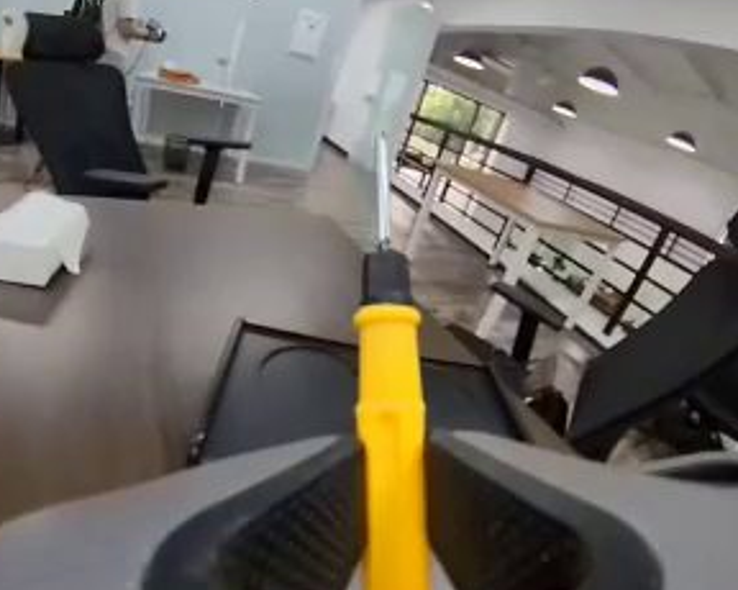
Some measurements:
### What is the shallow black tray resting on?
The dark brown tabletop

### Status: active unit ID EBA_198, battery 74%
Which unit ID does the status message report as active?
EBA_198

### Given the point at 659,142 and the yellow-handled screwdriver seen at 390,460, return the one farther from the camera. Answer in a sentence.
The point at 659,142 sits farther back.

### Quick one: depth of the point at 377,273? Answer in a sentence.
It's roughly 13.1 cm from the lens.

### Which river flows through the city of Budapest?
The Danube

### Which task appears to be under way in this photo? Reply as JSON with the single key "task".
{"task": "moving a screwdriver over a black tray"}

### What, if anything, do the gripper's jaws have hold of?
The gripper is holding a screwdriver by its yellow handle.

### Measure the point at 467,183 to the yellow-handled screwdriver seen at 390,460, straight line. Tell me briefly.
219.5 cm or so.

